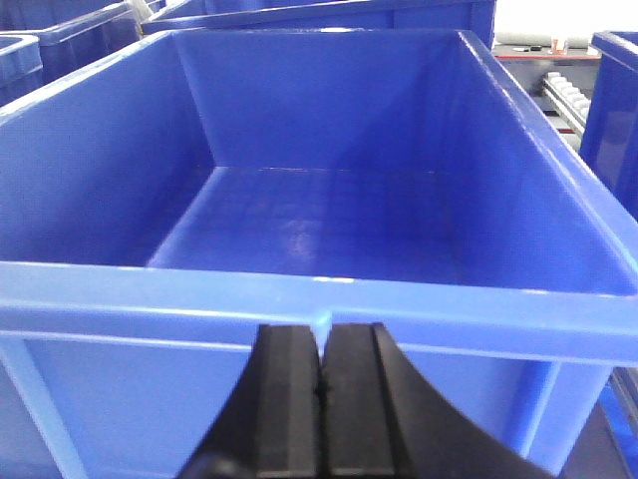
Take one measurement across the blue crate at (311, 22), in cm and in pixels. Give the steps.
Actual span: about 46.5 cm
Edge pixels: (146, 22), (492, 22)
Apparent span = 492 - 146 = 346 px
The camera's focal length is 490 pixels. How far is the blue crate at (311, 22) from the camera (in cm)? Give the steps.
Distance = focal length * actual span / apparent span = 490 * 46.5 / 346 = 65.9 cm
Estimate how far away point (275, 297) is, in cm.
16.5
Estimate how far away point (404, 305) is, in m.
0.161
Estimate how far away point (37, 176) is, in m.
0.350
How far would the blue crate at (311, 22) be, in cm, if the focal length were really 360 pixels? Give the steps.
Distance = focal length * actual span / apparent span = 360 * 46.5 / 346 = 48.4 cm
